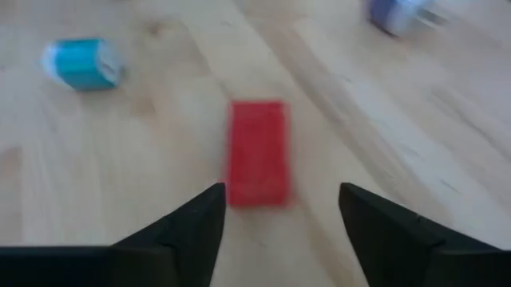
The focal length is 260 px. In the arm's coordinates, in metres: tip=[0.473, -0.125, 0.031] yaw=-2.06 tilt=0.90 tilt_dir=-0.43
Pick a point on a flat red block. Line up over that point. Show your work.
Flat red block: pixel (257, 151)
Going straight down, the gripper lands at: (282, 209)
Gap right in the picture ≈ -0.011 m
Gap up in the picture ≈ 0.028 m
Picture right, in the arm's axes = (cos(yaw), sin(yaw)) = (cos(-2.06), sin(-2.06)) = (-0.470, -0.883)
Picture up, in the arm's axes = (-sin(yaw), cos(yaw)) = (0.883, -0.470)
Move = gap right × picture right + gap up × picture up = -0.011 × (-0.470, -0.883) + 0.028 × (0.883, -0.470) = (0.030, -0.003) m
Goal = tip + move = (0.473, -0.125) + (0.030, -0.003) = (0.503, -0.128) m
Length of the move = √(0.030² + (-0.003)²) = 0.030 m
Already lined up (within 0.02 m)? 0.030 ≥ 0.02, so no
